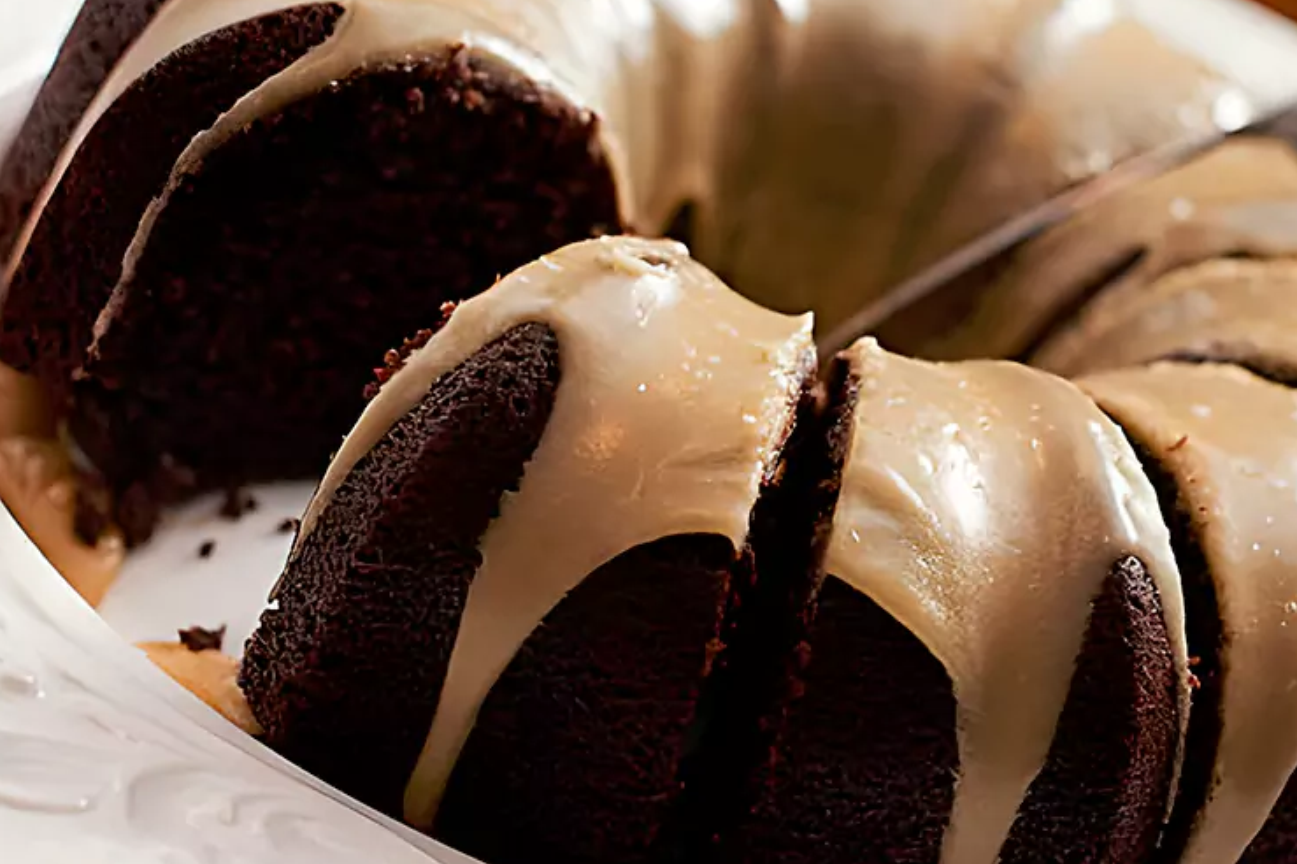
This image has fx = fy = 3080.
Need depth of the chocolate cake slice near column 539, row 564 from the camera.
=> 409 millimeters
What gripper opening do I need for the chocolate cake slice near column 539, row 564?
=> 58 millimeters
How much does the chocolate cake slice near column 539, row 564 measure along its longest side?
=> 85 millimeters
